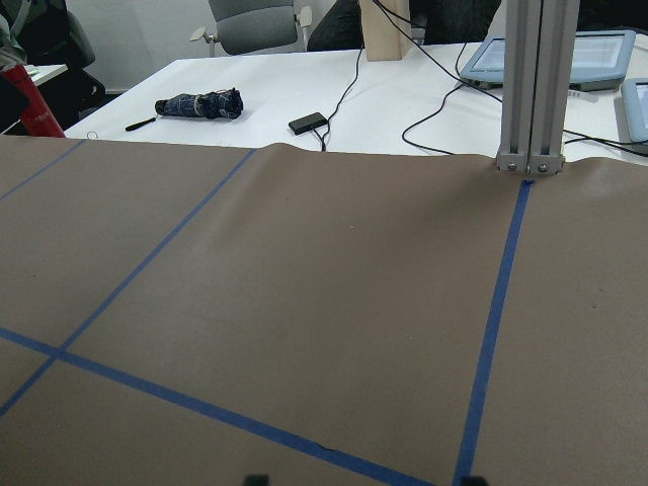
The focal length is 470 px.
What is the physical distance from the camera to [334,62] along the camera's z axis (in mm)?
1251

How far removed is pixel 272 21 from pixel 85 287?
6.996 feet

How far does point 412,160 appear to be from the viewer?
61.2cm

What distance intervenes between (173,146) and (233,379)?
517mm

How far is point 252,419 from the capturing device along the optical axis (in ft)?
1.227

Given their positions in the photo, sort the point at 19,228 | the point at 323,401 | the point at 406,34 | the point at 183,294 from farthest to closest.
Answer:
1. the point at 406,34
2. the point at 19,228
3. the point at 183,294
4. the point at 323,401

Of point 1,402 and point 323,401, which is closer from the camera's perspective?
point 323,401

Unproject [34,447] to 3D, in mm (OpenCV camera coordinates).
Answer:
(-247, 176, 397)

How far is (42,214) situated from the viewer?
2.343 feet

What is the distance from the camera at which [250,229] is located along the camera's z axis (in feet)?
1.878

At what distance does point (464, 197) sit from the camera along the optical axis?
53.1 cm

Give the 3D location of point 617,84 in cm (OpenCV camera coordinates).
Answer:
(52.6, -28.2, 83.6)

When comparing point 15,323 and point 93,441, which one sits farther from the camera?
point 15,323

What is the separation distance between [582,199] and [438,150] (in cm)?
35.8

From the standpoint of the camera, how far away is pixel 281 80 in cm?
122.7

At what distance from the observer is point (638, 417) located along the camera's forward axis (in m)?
0.315

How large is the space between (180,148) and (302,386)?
21.25 inches

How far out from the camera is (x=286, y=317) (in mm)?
450

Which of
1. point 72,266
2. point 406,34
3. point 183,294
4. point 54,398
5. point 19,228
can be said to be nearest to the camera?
point 54,398

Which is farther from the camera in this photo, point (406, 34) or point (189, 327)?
point (406, 34)

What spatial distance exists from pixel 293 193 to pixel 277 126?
0.460 meters

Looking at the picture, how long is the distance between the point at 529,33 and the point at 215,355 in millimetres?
424

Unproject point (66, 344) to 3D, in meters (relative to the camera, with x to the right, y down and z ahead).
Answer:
(-0.268, 0.108, 0.485)
